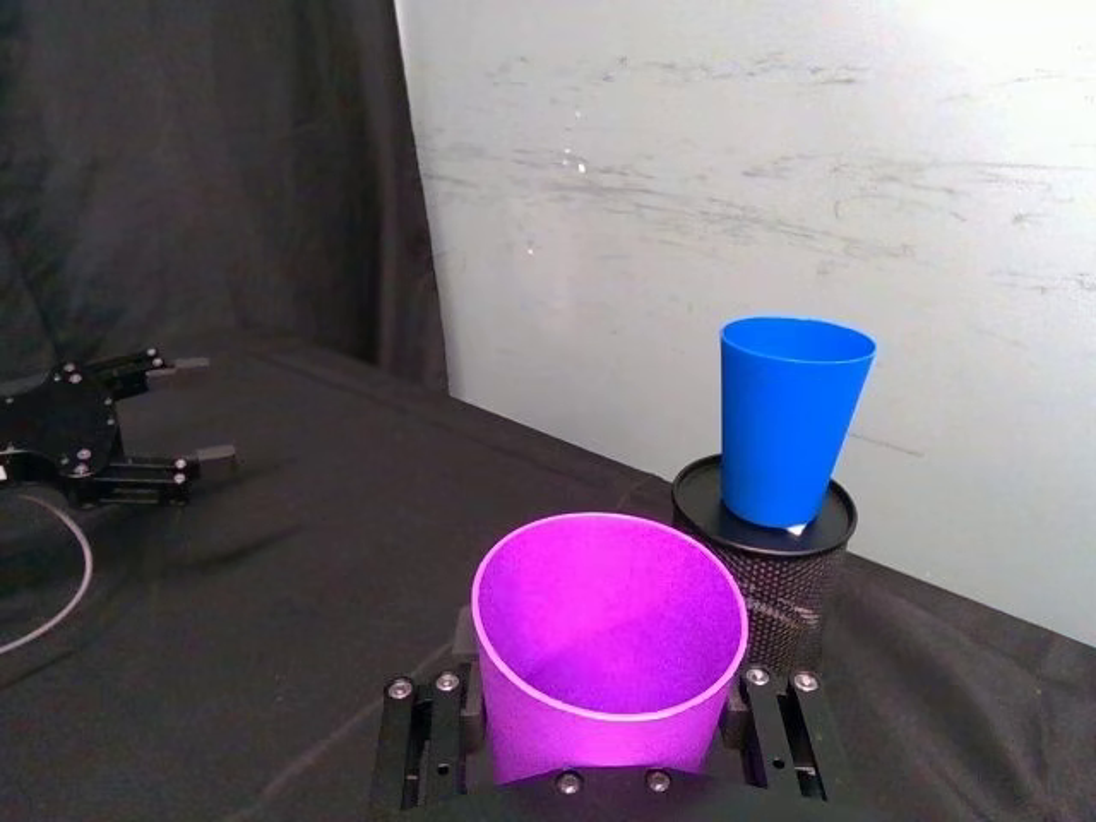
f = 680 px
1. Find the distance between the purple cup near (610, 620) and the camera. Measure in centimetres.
Looks like 16.6cm.
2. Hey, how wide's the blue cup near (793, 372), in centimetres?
5.1cm, roughly.
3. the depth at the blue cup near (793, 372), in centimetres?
26.2cm or so.
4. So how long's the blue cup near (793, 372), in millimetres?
Estimated 95mm.
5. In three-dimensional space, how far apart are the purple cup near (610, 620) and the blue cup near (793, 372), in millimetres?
My estimate is 142mm.
